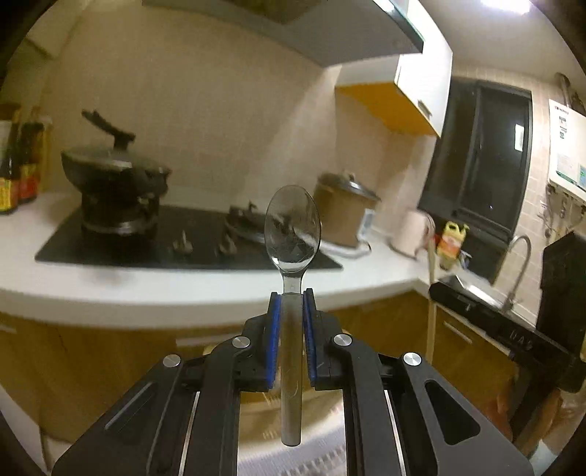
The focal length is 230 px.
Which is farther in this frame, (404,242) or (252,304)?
(404,242)

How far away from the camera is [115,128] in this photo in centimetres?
33.6

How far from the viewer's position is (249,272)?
43.6 cm

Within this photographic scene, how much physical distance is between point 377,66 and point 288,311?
103.0 cm

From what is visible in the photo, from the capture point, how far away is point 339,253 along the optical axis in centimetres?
74.0

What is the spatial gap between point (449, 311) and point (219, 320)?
0.32m

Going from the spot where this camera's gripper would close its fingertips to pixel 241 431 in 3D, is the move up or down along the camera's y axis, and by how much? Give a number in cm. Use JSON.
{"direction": "down", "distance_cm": 16.9}

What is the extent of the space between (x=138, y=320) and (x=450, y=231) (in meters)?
1.49

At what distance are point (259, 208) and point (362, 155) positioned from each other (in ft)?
2.18

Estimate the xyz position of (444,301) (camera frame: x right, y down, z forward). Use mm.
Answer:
(121, 47, 145)

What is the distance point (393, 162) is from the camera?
1.20 meters

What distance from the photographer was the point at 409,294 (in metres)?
0.79

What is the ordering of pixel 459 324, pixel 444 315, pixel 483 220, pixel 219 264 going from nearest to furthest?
pixel 219 264 < pixel 459 324 < pixel 444 315 < pixel 483 220

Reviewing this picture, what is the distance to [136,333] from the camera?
10.53 inches

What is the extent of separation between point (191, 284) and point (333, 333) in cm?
30.9

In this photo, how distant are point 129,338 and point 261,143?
814mm

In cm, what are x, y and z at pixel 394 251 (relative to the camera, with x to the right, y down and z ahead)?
(52.1, 4.5, 107.2)

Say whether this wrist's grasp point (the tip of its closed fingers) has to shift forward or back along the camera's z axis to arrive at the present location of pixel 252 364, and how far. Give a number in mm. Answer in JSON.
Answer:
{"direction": "back", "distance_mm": 59}

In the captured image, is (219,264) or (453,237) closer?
(219,264)

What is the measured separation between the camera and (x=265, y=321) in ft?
0.31

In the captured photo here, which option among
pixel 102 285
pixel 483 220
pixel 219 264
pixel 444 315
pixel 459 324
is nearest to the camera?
pixel 102 285

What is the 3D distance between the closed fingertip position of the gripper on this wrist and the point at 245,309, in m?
0.25

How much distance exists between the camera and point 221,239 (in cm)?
53.3

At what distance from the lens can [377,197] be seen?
81.0 centimetres

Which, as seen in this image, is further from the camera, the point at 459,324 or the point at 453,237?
the point at 453,237

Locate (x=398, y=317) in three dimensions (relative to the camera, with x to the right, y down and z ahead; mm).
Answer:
(435, 308, 821)

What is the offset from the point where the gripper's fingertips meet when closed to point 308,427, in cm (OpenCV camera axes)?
(2.4, 24.0, 12.0)
